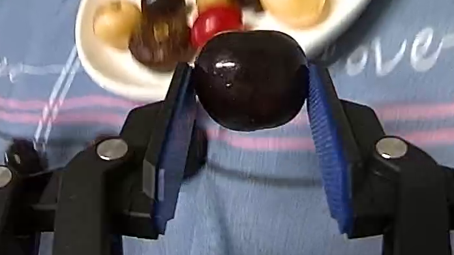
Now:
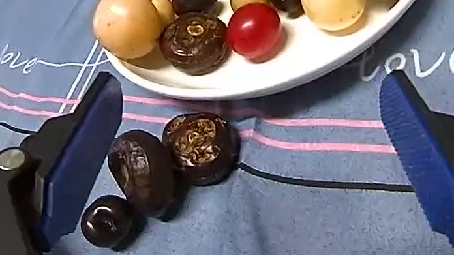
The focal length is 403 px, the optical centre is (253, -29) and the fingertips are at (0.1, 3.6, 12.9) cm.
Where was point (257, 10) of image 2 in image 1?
[219, 10]
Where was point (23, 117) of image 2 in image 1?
[11, 121]
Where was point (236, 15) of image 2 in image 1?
[200, 16]
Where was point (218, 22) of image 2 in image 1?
[183, 24]
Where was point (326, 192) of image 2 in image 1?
[288, 188]
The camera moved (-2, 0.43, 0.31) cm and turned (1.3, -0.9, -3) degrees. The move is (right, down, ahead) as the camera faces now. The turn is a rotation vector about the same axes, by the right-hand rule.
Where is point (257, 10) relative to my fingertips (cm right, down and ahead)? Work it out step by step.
Match in image 1: (219, 10)
Lens distortion: small
With the camera's turn undone = (219, 10) rotated by (-1.3, 0.9, 3) degrees = (223, 18)
Parallax in x = 223 - 257 = -34 px
Pixels from centre = 223 - 253 = -30 px
Depth = (focal length * move right - pixels from centre * move ahead) / parallax = (403 * (-2) - (-30) * 0.31) / (-34) = (-806 - (-9.3)) / (-34) = -796.7 / (-34) = 23.4 cm
Right of the camera = (x - centre x) * depth / focal length = (257 - 253) * 23.4 / 403 = 0.2 cm
Down from the camera = (y - centre y) * depth / focal length = (10 - (-29)) * 23.4 / 403 = 2.3 cm
From the fingertips = (right, down, depth) - fingertips = (0.2, 2.3, 23.4) - (0.1, 3.6, 12.9) = (0.1, -1.3, 10.5) cm
Would the fingertips close on that exact spot? no
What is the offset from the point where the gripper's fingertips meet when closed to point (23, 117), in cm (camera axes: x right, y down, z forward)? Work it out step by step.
Match in image 1: (11, 121)
Lens distortion: too large to triangulate
Depth ~ 27.9 cm
Right of the camera ~ -19.2 cm
Down from the camera ~ 12.1 cm
From the fingertips = (right, down, depth) - fingertips = (-19.2, 12.1, 27.9) - (0.1, 3.6, 12.9) = (-19.3, 8.5, 15.0) cm
Would the fingertips close on that exact spot? no
